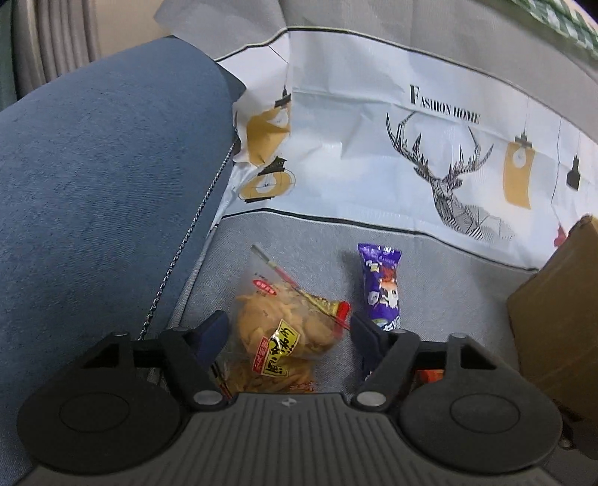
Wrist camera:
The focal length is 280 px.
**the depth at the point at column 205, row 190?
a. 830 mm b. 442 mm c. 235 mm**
c

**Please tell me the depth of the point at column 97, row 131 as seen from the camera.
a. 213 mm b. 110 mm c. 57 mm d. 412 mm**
b

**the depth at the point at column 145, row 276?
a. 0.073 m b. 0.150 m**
b

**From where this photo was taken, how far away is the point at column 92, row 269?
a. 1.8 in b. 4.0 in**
b

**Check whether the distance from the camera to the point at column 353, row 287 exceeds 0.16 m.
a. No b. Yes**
b

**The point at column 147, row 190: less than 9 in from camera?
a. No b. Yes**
b

